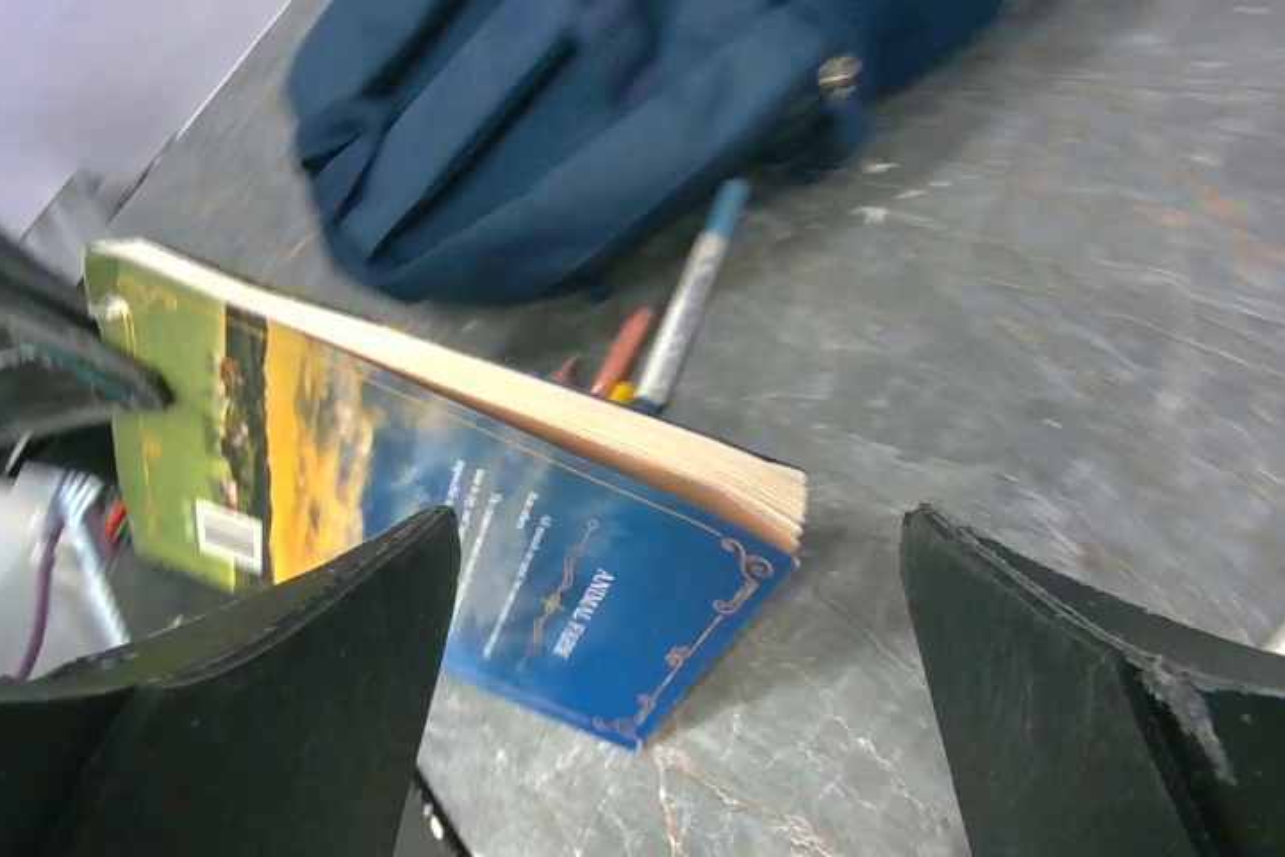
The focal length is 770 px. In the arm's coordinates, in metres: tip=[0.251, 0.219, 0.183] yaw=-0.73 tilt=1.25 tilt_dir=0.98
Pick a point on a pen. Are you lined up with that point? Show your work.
Pen: at (688, 302)
Where the gripper would land, going straight down: (848, 608)
Offset right in the picture ≈ -0.066 m
Offset up in the picture ≈ 0.144 m
Picture right, in the arm's axes = (cos(yaw), sin(yaw)) = (cos(-0.73), sin(-0.73)) = (0.745, -0.667)
Picture up, in the arm's axes = (-sin(yaw), cos(yaw)) = (0.667, 0.745)
Move = offset right · picture right + offset up · picture up = -0.066 · (0.745, -0.667) + 0.144 · (0.667, 0.745) = (0.047, 0.151) m
New position = tip + move = (0.251, 0.219) + (0.047, 0.151) = (0.298, 0.370) m
Distance to move = √(0.047² + 0.151²) = 0.158 m
Lined up (within 0.02 m)? 0.158 ≥ 0.02, so no
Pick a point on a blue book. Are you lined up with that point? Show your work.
Blue book: at (336, 424)
Where the gripper would land, going straight down: (848, 608)
Offset right in the picture ≈ -0.116 m
Offset up in the picture ≈ 0.041 m
Picture right, in the arm's axes = (cos(yaw), sin(yaw)) = (cos(-0.73), sin(-0.73)) = (0.745, -0.667)
Picture up, in the arm's axes = (-sin(yaw), cos(yaw)) = (0.667, 0.745)
Move = offset right · picture right + offset up · picture up = -0.116 · (0.745, -0.667) + 0.041 · (0.667, 0.745) = (-0.059, 0.108) m
New position = tip + move = (0.251, 0.219) + (-0.059, 0.108) = (0.192, 0.327) m
Distance to move = √((-0.059)² + 0.108²) = 0.123 m
Lined up (within 0.02 m)? 0.123 ≥ 0.02, so no
